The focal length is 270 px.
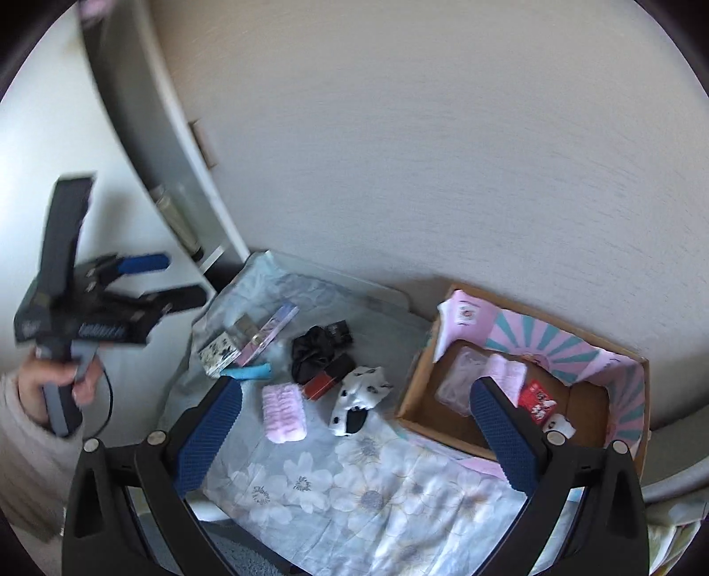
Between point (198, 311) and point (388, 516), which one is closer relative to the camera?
point (388, 516)

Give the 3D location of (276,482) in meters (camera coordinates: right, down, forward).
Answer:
(-0.096, 0.225, 0.270)

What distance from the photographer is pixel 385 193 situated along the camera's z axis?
25.2 cm

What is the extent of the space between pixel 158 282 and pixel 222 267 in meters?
0.127

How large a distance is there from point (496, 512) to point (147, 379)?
531 millimetres

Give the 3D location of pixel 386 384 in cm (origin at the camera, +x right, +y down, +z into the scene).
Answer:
(3.7, 10.2, 31.7)

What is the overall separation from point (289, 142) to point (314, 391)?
0.933 ft

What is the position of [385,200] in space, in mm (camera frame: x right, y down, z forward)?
(30, -99, 259)

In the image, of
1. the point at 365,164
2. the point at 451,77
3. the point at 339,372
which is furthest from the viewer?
the point at 339,372

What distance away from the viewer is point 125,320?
133mm

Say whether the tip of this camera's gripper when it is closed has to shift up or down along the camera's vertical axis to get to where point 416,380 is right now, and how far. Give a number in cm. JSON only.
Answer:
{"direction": "down", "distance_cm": 4.5}

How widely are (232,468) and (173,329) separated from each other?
9.39 inches

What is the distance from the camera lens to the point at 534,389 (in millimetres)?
271

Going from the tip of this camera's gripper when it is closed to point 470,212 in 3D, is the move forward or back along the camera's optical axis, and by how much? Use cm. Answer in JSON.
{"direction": "forward", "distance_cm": 10.1}

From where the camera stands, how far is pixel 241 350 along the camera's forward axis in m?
0.378

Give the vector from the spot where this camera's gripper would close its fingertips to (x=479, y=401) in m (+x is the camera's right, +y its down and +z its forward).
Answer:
(0.048, 0.004, -0.035)

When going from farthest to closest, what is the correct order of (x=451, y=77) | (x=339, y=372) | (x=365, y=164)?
(x=339, y=372), (x=365, y=164), (x=451, y=77)

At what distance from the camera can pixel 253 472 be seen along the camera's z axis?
27.8 cm

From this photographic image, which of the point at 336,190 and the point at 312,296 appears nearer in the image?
the point at 336,190

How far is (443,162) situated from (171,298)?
0.818ft

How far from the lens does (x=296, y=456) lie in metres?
0.288

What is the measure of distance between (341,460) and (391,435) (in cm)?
6.6

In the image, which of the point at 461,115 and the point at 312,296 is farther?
the point at 312,296

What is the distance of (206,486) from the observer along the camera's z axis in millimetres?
266

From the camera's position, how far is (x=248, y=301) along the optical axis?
423 millimetres

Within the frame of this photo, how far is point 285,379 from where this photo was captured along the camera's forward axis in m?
0.353

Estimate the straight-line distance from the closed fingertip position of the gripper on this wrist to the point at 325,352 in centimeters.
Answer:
22.0
